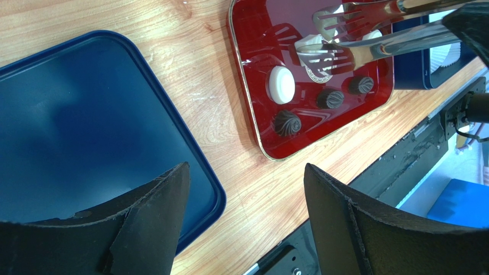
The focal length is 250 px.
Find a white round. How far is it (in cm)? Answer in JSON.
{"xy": [281, 85], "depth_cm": 25.3}
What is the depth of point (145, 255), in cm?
8.5
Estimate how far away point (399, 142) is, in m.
0.425
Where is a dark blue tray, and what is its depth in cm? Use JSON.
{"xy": [68, 126], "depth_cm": 17.5}
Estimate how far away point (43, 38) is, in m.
0.161
